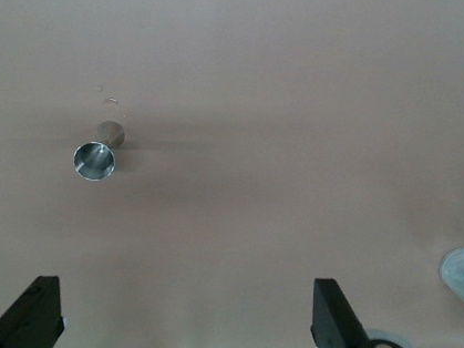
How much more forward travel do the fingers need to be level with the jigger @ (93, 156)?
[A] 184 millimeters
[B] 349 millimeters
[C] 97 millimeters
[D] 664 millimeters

B

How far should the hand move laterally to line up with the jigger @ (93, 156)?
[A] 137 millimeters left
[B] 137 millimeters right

A

